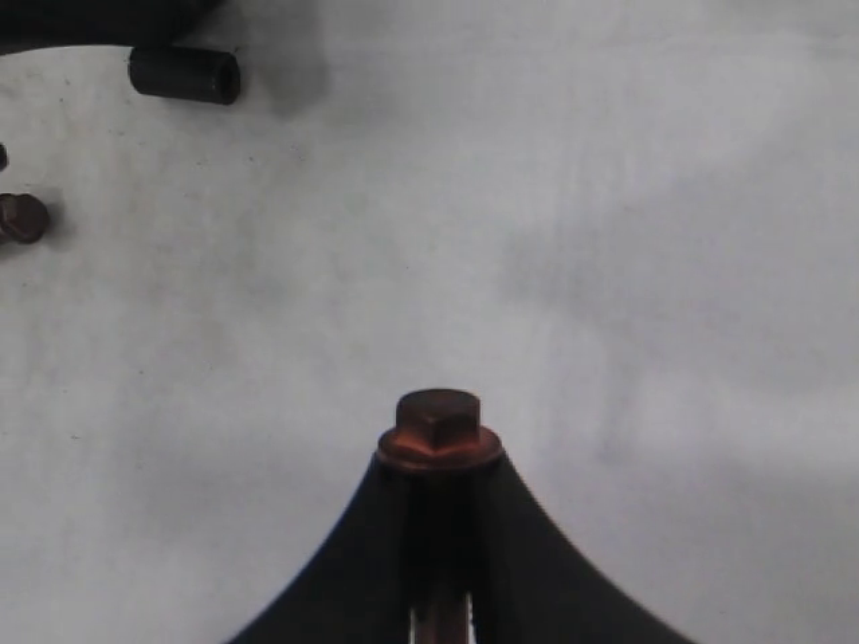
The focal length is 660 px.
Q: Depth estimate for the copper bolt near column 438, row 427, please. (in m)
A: ~0.097 metres
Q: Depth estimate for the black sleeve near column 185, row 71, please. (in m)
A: ~0.223 metres
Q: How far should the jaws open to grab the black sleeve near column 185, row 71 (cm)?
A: ~1.7 centimetres
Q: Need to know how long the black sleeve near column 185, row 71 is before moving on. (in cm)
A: ~3.8 centimetres
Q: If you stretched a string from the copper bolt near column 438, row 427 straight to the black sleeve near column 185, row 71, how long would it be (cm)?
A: ~17.9 centimetres
